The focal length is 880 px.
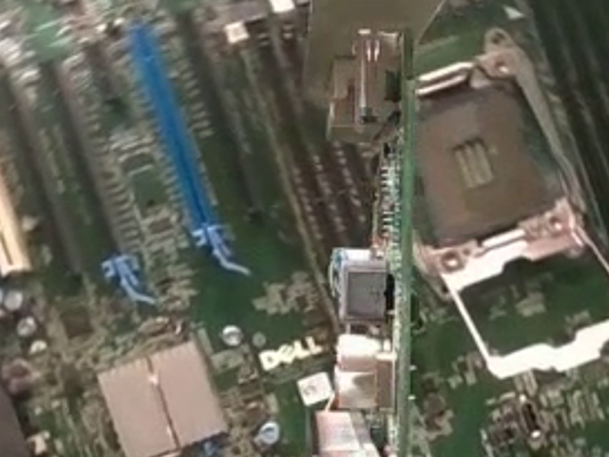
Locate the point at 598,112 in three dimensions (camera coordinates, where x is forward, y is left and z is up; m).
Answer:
(0.378, -0.125, 0.049)

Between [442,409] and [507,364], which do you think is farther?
[442,409]

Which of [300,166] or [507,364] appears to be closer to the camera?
[507,364]

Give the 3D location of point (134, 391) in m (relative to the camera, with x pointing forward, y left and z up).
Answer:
(0.363, 0.071, -0.068)

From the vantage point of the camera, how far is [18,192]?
15.03 inches

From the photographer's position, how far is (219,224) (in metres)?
0.373

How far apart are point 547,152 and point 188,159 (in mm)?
152

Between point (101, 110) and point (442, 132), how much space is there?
0.146 meters

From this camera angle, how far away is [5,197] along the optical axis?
0.376 metres

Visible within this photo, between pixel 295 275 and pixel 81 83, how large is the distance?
12.4cm

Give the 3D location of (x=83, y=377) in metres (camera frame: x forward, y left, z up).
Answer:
(0.373, 0.095, -0.064)

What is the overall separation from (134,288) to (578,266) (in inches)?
7.46

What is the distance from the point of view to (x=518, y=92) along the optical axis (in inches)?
14.92

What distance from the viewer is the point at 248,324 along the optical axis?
37.4cm

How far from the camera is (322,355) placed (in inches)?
14.67

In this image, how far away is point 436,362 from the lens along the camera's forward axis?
0.371 meters

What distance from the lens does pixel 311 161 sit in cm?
37.7

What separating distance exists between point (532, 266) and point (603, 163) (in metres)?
0.053

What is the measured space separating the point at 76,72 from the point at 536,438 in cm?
24.9

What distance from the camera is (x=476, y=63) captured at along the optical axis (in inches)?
14.97

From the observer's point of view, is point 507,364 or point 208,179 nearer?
point 507,364
